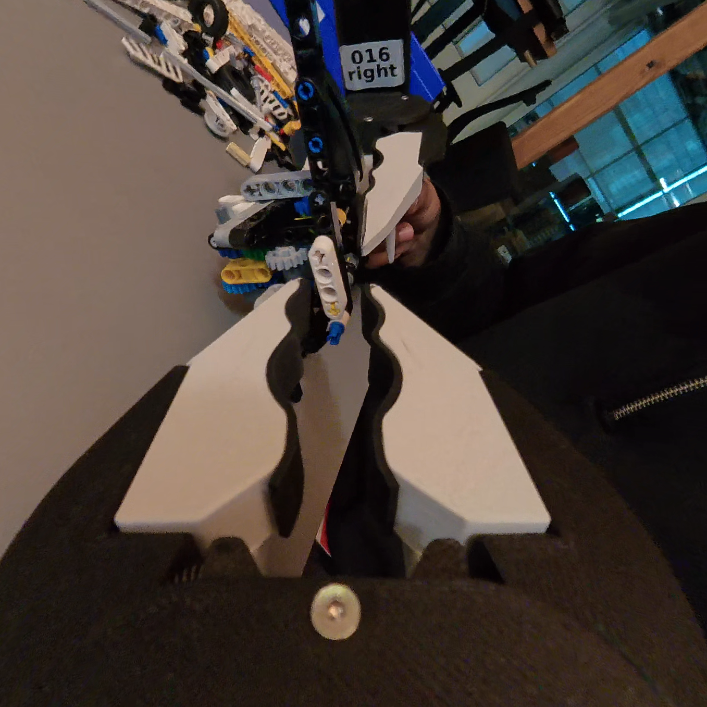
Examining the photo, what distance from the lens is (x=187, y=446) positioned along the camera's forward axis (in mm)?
76

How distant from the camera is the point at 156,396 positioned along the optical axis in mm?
86

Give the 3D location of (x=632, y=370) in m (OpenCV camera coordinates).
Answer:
(0.179, 0.008, 0.277)

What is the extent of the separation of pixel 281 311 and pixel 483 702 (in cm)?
8.9

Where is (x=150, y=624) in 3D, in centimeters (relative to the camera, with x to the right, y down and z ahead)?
(-2.4, 3.1, 5.1)

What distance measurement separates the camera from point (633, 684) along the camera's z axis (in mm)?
48

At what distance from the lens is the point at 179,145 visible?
23.6cm

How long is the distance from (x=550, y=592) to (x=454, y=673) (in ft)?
0.061

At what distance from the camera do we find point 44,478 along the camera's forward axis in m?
0.125

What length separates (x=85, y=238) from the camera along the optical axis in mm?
167

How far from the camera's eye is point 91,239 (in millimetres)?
168

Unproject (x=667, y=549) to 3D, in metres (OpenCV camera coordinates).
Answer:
(0.151, 0.092, 0.214)

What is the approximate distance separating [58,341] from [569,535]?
0.159m

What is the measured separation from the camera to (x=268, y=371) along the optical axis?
0.093 metres

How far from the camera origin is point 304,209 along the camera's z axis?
6.18 inches
